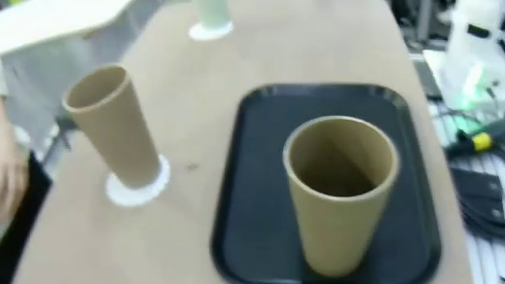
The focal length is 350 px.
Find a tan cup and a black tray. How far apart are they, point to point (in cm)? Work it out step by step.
Tan cup: pixel (119, 132), depth ~ 38.6 cm
Black tray: pixel (255, 239), depth ~ 41.1 cm
Offset in the image plane ~ 20.3 cm
Depth offset = 41.1 - 38.6 = 2.5 cm
Distance = sqrt(offset in the image plane**2 + depth offset**2) = sqrt(20.3**2 + 2.5**2) = 20.5 cm
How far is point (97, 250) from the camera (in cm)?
42.2
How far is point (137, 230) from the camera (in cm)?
43.6
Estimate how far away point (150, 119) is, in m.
0.565
